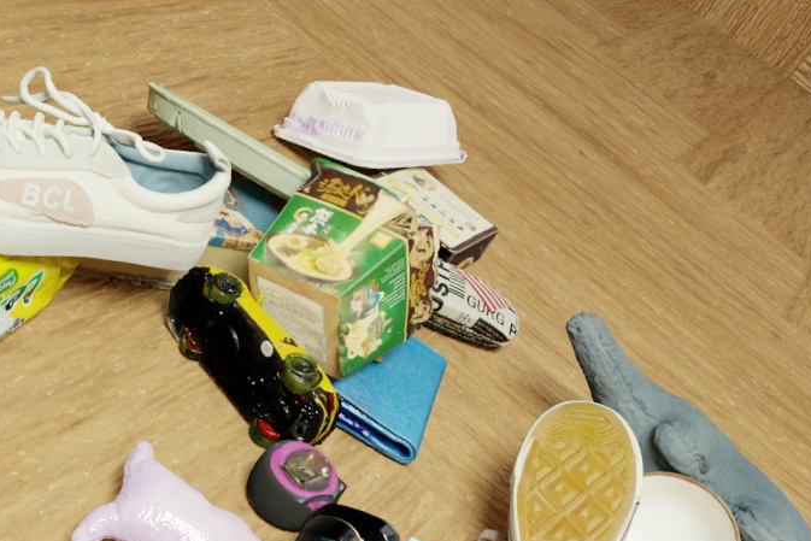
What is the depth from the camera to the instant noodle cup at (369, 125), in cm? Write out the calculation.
Opposite edges: (274, 127), (457, 132)
Real size parallel to the image plane ≈ 18.2 cm
Size in pixels = √((457 - 274)² + (132 - 127)²) = 183 px
Focal length ≈ 1110 px
Distance from the camera = focal length · real size / size in pixels = 1110 · 18.2 / 183 = 110.4 cm
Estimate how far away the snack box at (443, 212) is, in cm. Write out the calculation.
Opposite edges: (377, 174), (480, 257)
Real size parallel to the image plane ≈ 12.6 cm
Size in pixels = √((480 - 377)² + (257 - 174)²) = 132 px
Distance from the camera = focal length · real size / size in pixels = 1110 · 12.6 / 132 = 106.0 cm
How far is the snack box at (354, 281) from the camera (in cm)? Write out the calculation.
Opposite edges: (292, 196), (426, 320)
Real size parallel to the image plane ≈ 13.1 cm
Size in pixels = √((426 - 292)² + (320 - 196)²) = 183 px
Distance from the camera = focal length · real size / size in pixels = 1110 · 13.1 / 183 = 79.5 cm
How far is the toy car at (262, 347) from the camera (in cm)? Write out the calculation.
Opposite edges: (180, 278), (321, 443)
Real size parallel to the image plane ≈ 15.0 cm
Size in pixels = √((321 - 180)² + (443 - 278)²) = 217 px
Distance from the camera = focal length · real size / size in pixels = 1110 · 15.0 / 217 = 76.7 cm
